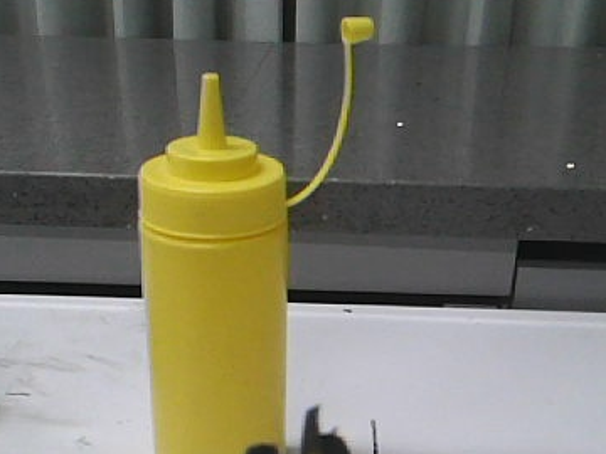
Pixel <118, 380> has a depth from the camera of 49 centimetres.
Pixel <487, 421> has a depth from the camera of 47 centimetres.
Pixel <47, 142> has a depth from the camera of 64 centimetres.
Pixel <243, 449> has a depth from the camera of 36 centimetres.
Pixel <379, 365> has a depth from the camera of 52 centimetres.
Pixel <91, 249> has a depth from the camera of 60 centimetres.
